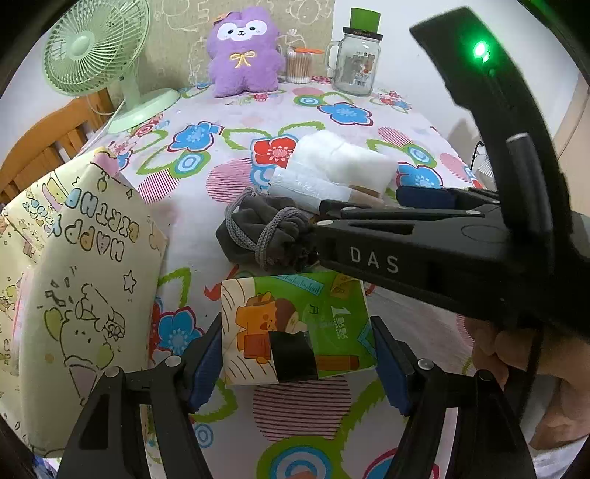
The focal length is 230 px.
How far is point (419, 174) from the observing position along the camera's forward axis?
0.22 metres

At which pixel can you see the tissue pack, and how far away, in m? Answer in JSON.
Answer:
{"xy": [295, 328], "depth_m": 0.098}

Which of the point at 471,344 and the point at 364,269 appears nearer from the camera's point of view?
the point at 364,269

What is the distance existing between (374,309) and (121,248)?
0.16m

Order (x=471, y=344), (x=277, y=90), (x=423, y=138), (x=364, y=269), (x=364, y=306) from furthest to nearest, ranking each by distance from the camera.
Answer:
(x=277, y=90) → (x=423, y=138) → (x=471, y=344) → (x=364, y=306) → (x=364, y=269)

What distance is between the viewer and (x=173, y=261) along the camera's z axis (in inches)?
6.11

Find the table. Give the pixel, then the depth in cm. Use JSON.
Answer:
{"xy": [417, 118], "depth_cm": 31.5}

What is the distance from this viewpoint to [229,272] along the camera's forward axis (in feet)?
0.50

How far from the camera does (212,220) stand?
0.18 metres

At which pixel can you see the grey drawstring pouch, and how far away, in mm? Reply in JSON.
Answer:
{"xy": [266, 232], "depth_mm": 129}

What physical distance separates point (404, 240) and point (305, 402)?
107 millimetres

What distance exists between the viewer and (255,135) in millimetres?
241

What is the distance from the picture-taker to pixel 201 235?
0.549 feet

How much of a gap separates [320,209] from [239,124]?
0.20 m

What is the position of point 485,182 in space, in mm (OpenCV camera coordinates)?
(556, -222, 472)

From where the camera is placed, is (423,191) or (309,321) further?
(423,191)

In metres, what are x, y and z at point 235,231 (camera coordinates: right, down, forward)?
(-0.038, -0.016, 0.135)

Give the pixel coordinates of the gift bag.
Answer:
(77,280)

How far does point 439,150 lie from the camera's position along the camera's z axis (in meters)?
0.26

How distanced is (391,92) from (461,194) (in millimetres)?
446

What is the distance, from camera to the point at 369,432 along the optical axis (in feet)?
0.34
